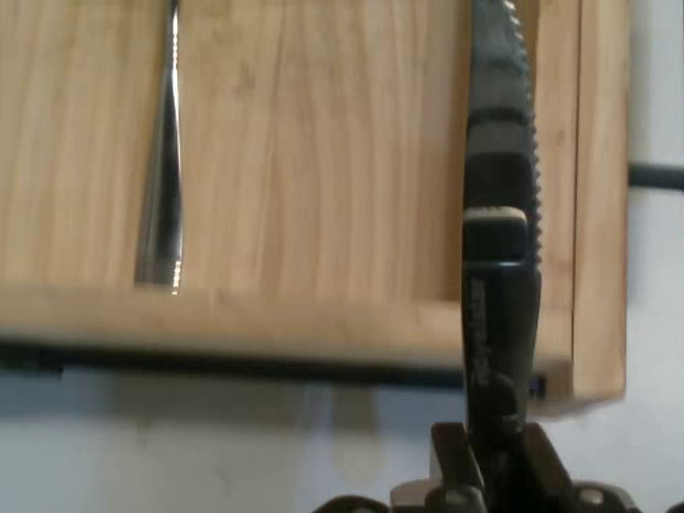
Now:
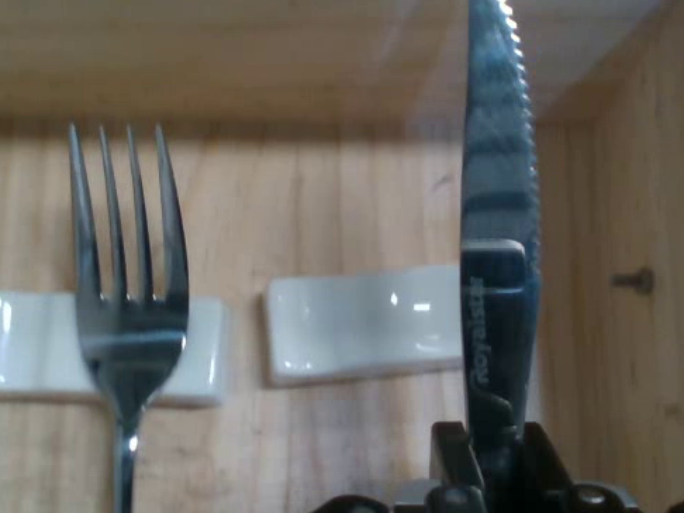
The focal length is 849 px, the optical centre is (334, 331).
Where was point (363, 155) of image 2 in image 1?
out of view
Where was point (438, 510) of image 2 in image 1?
on the gripper
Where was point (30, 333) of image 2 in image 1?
out of view
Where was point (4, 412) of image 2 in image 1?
out of view
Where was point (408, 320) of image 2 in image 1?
out of view
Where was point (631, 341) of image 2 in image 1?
out of view
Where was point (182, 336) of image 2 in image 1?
out of view
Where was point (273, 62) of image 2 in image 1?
out of view
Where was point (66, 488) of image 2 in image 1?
[135, 30]
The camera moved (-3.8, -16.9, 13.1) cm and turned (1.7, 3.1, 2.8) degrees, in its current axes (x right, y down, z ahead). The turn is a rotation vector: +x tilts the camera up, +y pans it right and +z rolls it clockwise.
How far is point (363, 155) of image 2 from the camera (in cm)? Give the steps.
In image 1: out of view, so can't triangulate
Estimated depth ~ 28.6 cm
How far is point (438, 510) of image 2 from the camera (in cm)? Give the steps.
In image 1: it moves with the camera, so can't triangulate
Estimated depth ~ 13.3 cm
